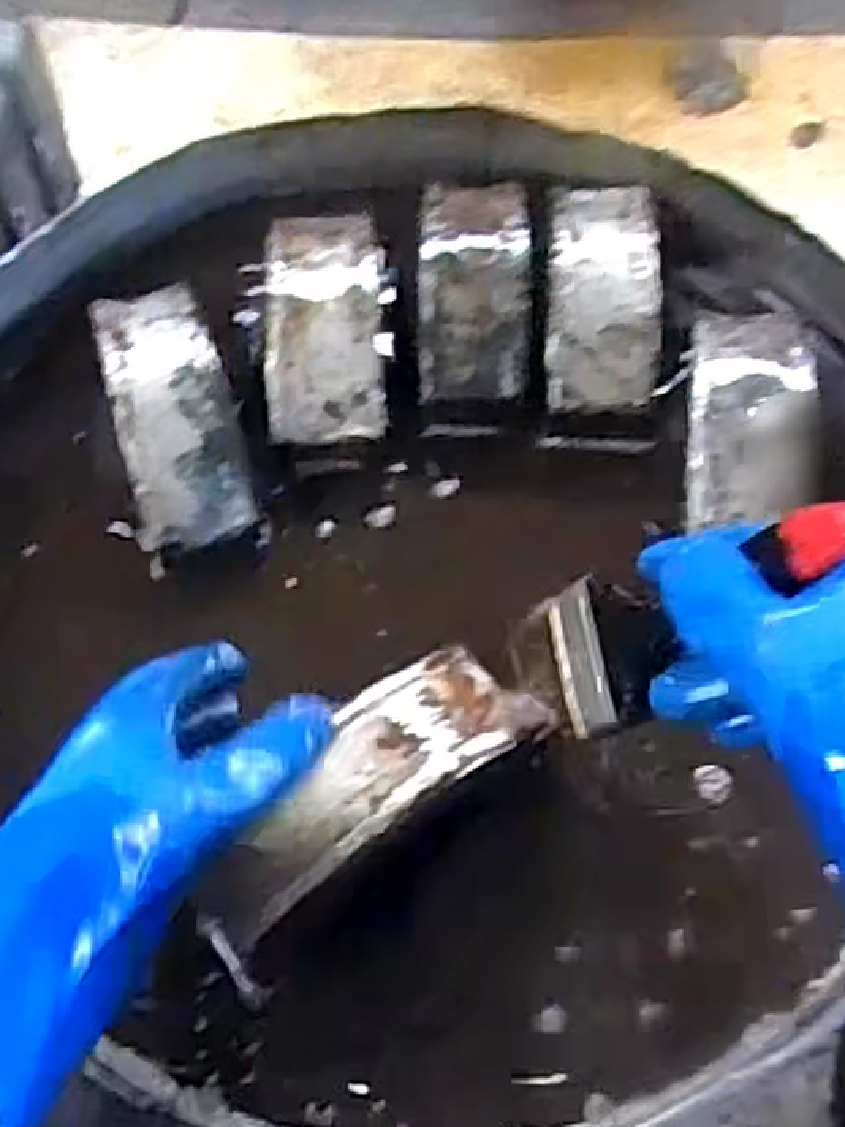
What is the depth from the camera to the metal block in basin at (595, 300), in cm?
64.2
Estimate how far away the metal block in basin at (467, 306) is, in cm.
65.3
